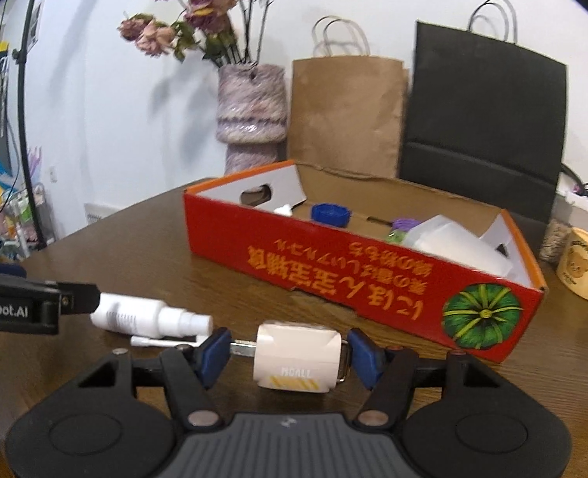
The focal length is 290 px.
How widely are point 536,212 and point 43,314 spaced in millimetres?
532

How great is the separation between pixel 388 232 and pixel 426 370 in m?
0.326

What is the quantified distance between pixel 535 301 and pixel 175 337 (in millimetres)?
252

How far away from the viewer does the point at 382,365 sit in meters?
0.091

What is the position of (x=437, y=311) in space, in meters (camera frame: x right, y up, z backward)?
(0.104, -0.050, -0.186)

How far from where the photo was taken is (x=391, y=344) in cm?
19.6

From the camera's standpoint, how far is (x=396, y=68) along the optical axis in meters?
0.400

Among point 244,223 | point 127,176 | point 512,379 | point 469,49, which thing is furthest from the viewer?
point 127,176

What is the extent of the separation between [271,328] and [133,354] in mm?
118

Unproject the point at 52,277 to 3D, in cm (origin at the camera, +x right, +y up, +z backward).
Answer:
(-28.1, -3.7, -24.8)

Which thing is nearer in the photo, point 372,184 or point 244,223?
point 244,223

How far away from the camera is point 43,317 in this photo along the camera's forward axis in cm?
8.1

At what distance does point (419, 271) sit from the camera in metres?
0.183

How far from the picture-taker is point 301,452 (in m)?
0.043

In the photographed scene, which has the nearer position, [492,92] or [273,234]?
[273,234]

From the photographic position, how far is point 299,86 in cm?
48.9

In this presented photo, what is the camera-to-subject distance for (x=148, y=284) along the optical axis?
0.253 m

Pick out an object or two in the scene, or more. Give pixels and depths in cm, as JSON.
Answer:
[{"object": "white block", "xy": [297, 357], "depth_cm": 12.0}, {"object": "red box", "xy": [327, 264], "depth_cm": 22.0}]
